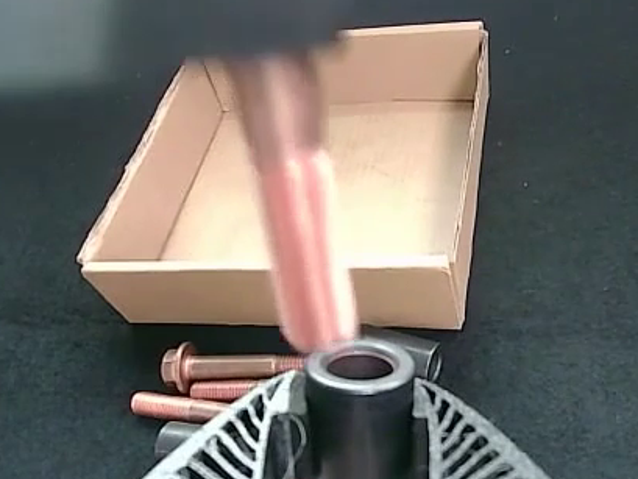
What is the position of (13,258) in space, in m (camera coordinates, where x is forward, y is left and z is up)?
(0.403, 0.166, -0.011)

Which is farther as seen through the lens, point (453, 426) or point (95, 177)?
point (95, 177)

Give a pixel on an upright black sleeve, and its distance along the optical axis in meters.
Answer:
[359,454], 0.117 meters

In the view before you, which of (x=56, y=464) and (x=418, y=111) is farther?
(x=418, y=111)

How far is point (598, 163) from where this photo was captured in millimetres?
333

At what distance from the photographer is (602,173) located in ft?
1.074

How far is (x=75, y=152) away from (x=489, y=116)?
252 mm

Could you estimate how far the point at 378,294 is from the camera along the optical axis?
279mm

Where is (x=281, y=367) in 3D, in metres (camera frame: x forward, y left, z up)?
(0.296, 0.016, -0.054)

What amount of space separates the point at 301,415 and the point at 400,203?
0.237 metres

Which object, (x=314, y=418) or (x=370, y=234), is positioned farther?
(x=370, y=234)

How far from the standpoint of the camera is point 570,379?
0.262m

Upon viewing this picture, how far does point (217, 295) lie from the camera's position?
304mm

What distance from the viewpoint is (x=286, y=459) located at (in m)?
0.117

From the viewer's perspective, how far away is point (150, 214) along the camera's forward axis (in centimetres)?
35.3

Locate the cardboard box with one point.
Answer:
(211, 294)

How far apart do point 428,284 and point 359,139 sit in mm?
139

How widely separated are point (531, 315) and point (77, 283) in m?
0.229

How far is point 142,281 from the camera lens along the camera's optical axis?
0.998 feet
